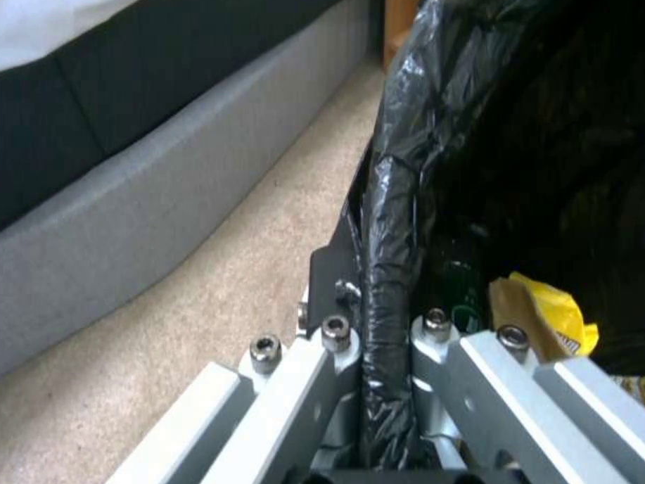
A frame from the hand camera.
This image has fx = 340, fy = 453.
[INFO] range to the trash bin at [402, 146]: 11 centimeters
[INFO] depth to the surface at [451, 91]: 11 centimeters
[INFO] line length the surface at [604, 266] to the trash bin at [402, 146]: 21 centimeters
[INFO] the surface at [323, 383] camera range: 9 centimeters
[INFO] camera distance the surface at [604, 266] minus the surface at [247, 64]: -37 centimeters
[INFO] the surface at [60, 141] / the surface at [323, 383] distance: 49 centimeters
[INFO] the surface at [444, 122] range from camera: 11 centimeters
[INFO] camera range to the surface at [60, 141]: 42 centimeters
